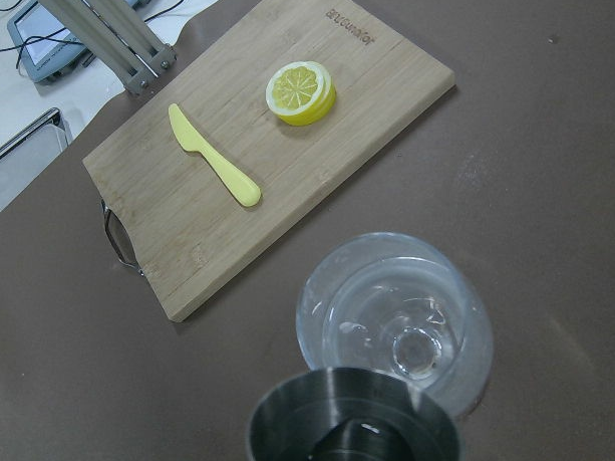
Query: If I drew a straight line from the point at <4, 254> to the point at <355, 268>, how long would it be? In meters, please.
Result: My estimate is 0.513 m.
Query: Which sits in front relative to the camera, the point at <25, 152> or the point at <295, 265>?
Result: The nearer one is the point at <295, 265>.
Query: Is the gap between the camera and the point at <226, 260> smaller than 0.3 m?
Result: No.
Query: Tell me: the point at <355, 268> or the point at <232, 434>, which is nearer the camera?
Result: That would be the point at <355, 268>.
